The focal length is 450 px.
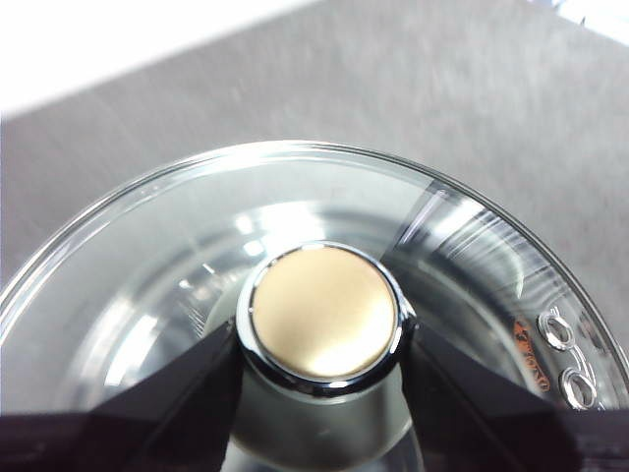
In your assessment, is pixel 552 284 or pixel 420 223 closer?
pixel 552 284

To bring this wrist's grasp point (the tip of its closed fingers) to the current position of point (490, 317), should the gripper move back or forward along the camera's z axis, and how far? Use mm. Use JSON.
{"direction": "forward", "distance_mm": 54}

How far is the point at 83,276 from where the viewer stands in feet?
0.60

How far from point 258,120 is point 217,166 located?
1.185 feet

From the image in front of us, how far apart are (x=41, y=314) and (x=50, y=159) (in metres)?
0.40

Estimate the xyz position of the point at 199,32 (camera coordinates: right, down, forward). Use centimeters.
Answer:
(-18.3, -30.5, 67.1)

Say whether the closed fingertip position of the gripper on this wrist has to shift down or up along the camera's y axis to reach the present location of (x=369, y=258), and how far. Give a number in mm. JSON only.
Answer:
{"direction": "up", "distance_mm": 21}

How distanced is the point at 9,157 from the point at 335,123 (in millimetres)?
375

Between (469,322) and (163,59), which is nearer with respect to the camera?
(469,322)

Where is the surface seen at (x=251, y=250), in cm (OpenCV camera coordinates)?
(-3.3, 0.6, 20.7)

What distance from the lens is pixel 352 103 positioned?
59.1 centimetres

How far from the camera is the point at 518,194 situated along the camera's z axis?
49.7 cm

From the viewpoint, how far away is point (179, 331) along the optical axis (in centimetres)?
18.8

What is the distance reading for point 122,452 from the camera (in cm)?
6.4

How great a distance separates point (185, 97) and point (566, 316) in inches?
20.86

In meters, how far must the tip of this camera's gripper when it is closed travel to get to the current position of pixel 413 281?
0.08

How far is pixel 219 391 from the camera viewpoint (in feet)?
0.34

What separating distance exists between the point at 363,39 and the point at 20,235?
536 mm

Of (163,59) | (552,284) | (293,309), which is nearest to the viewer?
(293,309)

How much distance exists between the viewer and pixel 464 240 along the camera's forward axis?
20.3 cm

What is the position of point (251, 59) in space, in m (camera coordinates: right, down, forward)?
(-0.102, -0.255, 0.645)

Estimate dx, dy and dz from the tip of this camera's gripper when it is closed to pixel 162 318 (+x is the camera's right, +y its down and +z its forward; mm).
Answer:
(-67, 8, 57)

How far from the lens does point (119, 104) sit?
1.852 ft

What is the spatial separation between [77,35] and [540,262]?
23.01 inches

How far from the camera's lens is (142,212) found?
0.20 meters

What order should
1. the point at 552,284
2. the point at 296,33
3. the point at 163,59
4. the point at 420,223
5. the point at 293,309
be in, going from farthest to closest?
the point at 296,33 > the point at 163,59 > the point at 420,223 > the point at 552,284 > the point at 293,309
